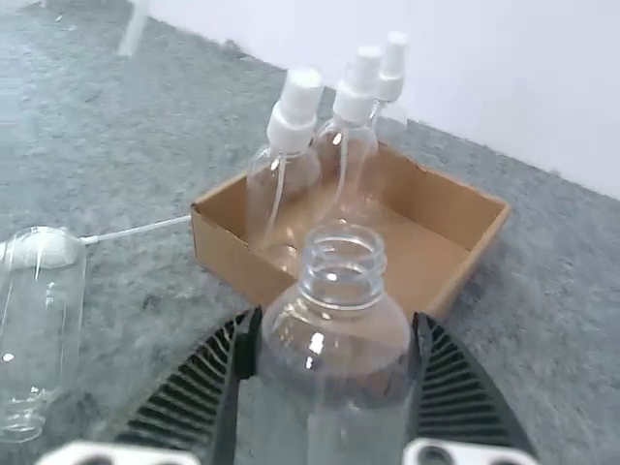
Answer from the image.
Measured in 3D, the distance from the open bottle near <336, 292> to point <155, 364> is 17.2 centimetres.
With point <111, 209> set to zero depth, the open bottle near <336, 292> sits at -21.1 centimetres.
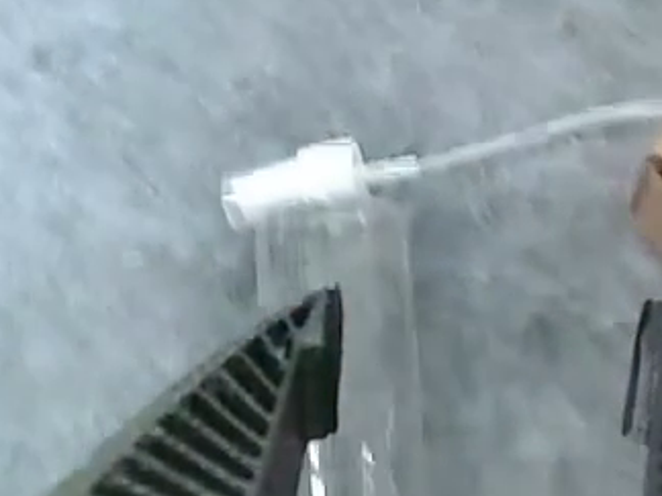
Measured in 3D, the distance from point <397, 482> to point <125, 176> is 13.2 centimetres.
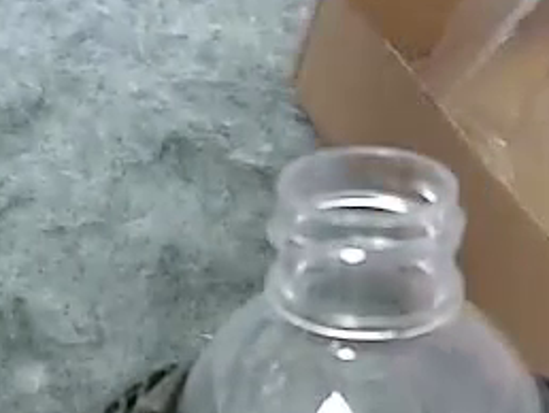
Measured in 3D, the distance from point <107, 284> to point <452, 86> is 12.1 centimetres.
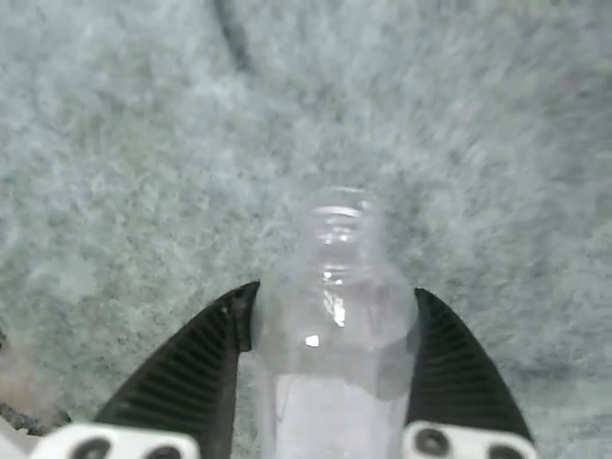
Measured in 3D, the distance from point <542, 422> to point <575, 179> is 9.2 centimetres.
